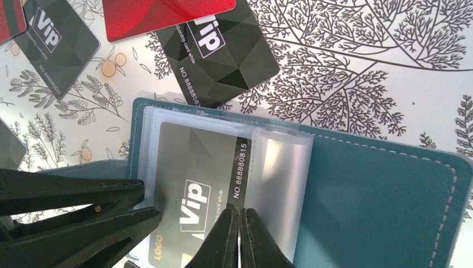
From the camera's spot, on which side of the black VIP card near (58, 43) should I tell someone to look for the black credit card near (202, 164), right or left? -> right
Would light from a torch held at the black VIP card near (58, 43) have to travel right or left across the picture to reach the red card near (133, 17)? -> right
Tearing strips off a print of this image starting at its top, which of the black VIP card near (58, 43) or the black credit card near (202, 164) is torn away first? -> the black VIP card
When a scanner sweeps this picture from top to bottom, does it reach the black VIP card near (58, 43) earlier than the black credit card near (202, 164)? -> yes
